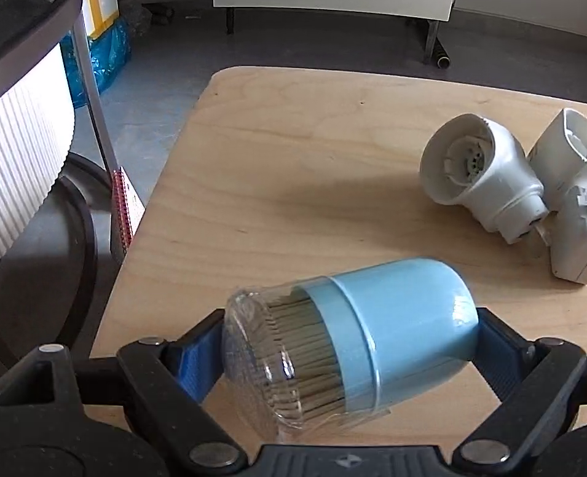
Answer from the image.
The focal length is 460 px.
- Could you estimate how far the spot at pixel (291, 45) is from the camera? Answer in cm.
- about 120.6 cm
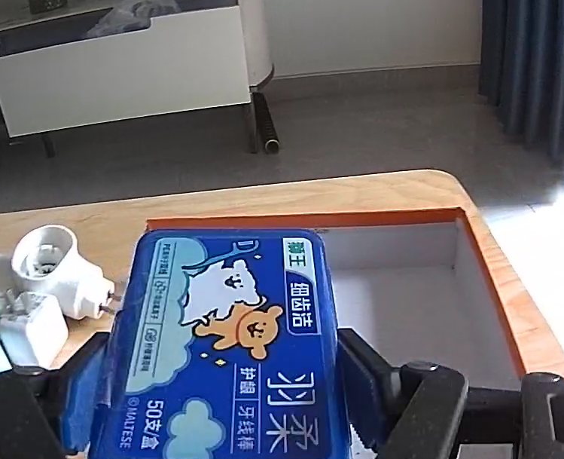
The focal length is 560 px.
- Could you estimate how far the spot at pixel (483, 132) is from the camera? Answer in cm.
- about 139.3 cm
